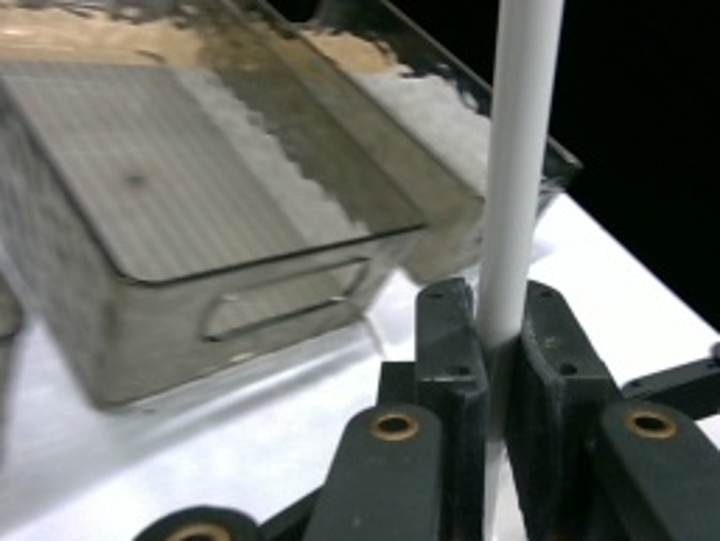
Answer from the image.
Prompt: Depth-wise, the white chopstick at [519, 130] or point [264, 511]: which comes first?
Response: The white chopstick at [519, 130]

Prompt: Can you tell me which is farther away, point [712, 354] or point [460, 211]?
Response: Point [460, 211]

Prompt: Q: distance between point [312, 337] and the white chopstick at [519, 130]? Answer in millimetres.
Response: 253 millimeters

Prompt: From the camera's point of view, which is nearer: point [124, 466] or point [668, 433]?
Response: Point [668, 433]

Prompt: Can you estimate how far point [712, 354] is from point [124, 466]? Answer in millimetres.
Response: 225 millimeters

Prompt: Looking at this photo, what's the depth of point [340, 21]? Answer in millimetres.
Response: 549 millimeters

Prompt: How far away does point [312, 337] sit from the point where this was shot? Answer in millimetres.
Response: 319 millimeters

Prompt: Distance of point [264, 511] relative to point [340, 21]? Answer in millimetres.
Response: 438 millimeters

